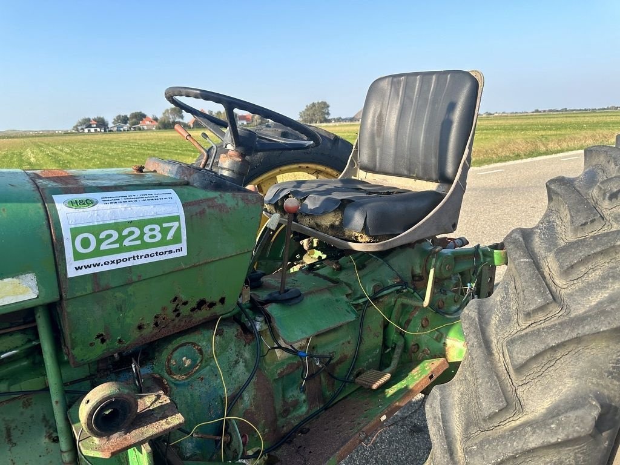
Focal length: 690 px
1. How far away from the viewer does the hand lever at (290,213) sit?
1.79 m
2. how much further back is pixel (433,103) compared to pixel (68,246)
0.86 m
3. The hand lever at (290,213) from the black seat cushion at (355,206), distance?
0.28 m
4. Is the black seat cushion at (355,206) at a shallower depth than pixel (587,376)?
no
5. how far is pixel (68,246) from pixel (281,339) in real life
0.60 m
